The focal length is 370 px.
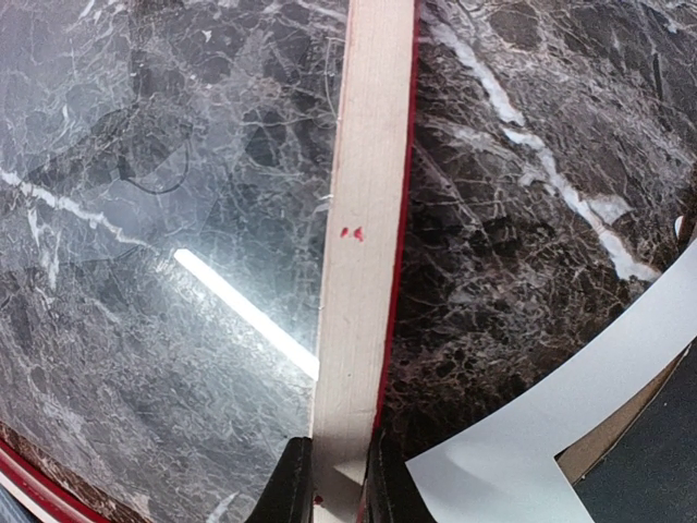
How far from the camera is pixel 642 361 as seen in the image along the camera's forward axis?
8.0 cm

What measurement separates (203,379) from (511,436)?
0.101 meters

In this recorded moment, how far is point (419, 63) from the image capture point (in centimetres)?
9.4

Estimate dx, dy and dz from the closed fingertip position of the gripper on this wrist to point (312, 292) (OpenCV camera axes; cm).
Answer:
(-0.8, -4.3, 1.3)

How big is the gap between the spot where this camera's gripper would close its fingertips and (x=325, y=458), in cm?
0.9

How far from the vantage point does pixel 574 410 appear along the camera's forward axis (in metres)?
0.087

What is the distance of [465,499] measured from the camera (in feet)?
0.323

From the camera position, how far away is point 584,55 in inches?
3.23

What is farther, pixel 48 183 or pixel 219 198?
pixel 48 183

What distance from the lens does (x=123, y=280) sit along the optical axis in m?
0.125

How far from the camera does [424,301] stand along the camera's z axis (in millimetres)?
100

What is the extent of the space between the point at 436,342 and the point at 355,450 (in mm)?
37

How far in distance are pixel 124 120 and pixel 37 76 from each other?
8.9 cm

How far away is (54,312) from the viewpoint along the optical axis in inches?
5.45

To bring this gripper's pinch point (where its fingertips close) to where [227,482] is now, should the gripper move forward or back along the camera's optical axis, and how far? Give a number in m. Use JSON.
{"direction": "forward", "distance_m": 0.028}

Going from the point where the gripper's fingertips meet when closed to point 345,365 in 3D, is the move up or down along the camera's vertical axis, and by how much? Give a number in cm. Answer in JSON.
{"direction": "up", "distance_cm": 2.8}

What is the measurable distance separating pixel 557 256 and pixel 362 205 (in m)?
0.056

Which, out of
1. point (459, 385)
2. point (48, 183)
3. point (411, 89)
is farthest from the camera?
point (48, 183)

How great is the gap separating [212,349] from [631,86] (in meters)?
0.157

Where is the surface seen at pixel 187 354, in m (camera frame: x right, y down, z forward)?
(-0.052, 0.032, 0.120)

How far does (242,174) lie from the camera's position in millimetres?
109

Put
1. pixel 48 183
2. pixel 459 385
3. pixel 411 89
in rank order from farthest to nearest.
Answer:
pixel 48 183 > pixel 459 385 > pixel 411 89

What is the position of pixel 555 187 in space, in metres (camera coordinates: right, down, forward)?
(0.059, -0.020, 0.089)

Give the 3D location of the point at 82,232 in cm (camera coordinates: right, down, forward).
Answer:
(-10.6, -1.2, 12.9)

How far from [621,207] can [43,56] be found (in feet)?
0.851

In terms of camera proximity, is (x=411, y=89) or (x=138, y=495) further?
(x=138, y=495)
